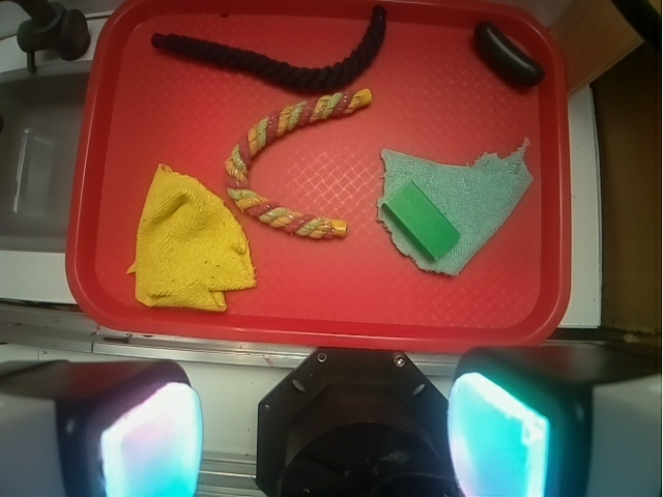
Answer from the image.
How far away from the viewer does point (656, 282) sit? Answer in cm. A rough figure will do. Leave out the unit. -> 23
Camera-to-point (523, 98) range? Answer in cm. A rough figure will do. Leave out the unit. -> 29
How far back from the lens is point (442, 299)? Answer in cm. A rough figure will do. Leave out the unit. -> 28
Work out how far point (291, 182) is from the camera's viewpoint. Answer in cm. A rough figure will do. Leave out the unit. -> 29
